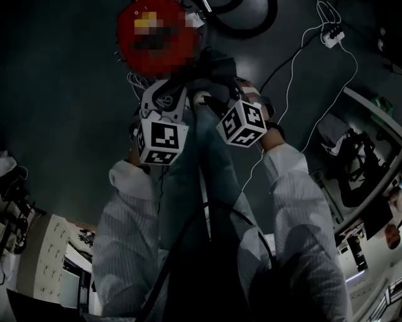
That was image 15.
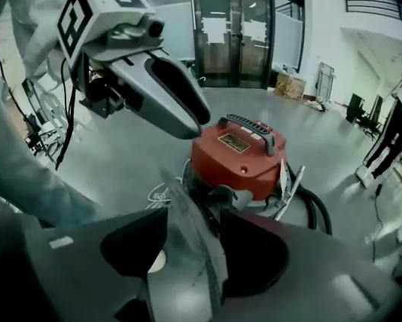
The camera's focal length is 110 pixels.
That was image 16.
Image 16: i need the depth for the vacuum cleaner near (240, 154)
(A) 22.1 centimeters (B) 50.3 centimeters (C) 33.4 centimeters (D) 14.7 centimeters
A
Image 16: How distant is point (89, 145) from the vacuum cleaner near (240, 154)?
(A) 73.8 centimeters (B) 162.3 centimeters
B
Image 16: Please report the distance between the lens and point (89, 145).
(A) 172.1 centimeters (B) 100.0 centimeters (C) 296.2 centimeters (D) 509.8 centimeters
B
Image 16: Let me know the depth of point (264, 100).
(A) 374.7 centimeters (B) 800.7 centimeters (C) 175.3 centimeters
C
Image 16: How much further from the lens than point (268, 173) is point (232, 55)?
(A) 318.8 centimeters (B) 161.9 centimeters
B
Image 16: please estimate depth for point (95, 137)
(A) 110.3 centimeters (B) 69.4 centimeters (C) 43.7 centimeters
A
